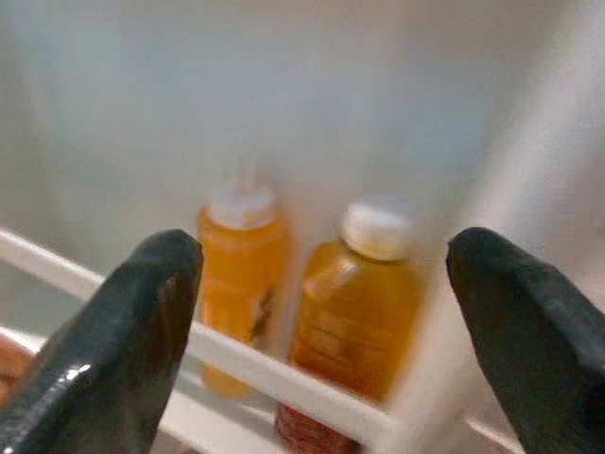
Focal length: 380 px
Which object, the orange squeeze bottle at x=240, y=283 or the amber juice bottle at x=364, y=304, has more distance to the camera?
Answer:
the orange squeeze bottle
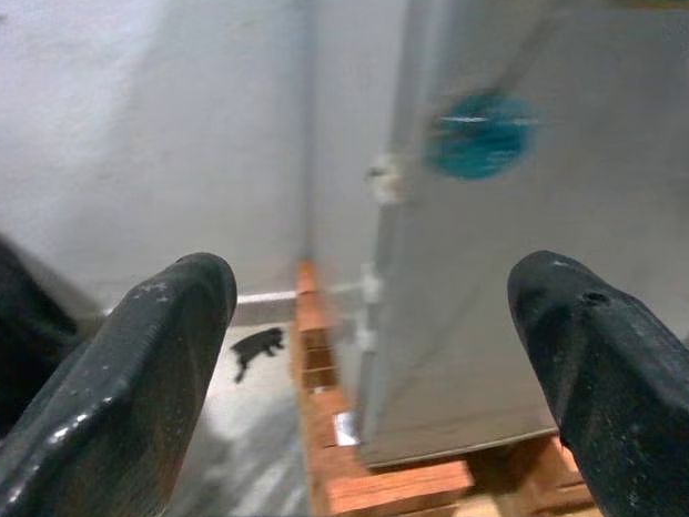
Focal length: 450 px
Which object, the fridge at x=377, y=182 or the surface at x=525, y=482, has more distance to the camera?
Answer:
the surface at x=525, y=482
